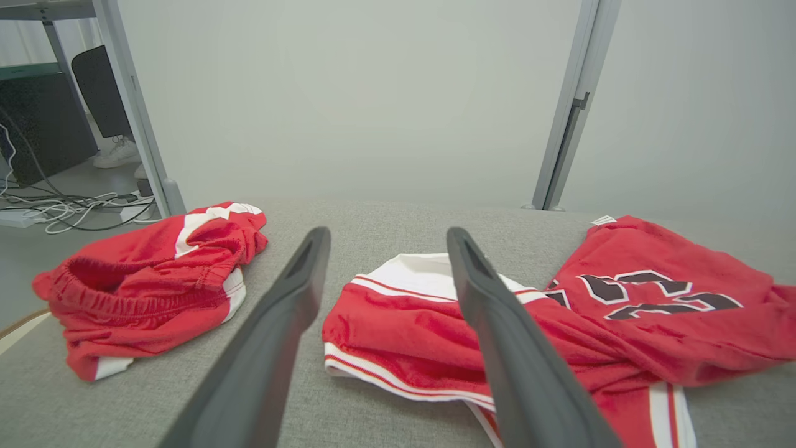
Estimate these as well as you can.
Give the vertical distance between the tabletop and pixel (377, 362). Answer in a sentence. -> It's 2.1 cm up.
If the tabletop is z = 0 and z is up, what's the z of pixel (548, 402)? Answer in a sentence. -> It's 14.1 cm up.
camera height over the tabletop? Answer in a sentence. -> It's 19.6 cm up.
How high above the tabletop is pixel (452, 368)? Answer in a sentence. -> It's 1.9 cm up.
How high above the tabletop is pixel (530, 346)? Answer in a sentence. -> Its height is 14.2 cm.
